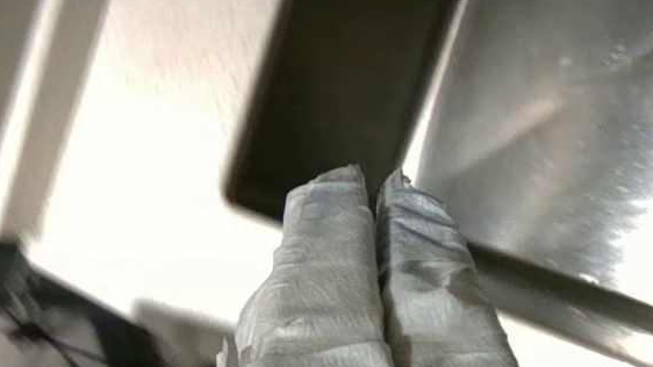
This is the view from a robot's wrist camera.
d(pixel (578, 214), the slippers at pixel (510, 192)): slippers not found
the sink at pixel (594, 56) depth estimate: 60.4cm
